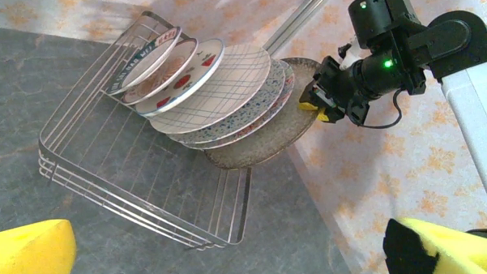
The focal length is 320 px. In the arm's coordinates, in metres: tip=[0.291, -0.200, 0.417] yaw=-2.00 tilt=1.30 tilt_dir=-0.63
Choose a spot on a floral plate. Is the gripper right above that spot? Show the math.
Floral plate: pixel (271, 100)
Going straight down, the gripper lands: below the picture
Offset right in the picture ≈ 0.210 m
Offset up in the picture ≈ 0.347 m
Picture right, in the arm's axes = (cos(yaw), sin(yaw)) = (cos(-2.00), sin(-2.00)) = (-0.416, -0.909)
Picture up, in the arm's axes = (-sin(yaw), cos(yaw)) = (0.909, -0.416)
Move = offset right * picture right + offset up * picture up = 0.210 * (-0.416, -0.909) + 0.347 * (0.909, -0.416) = (0.228, -0.335) m
New position = tip + move = (0.291, -0.200) + (0.228, -0.335) = (0.519, -0.535) m
Distance to move = sqrt(0.228^2 + (-0.335)^2) = 0.405 m
Lined up (within 0.02 m)? 0.405 >= 0.02, so no
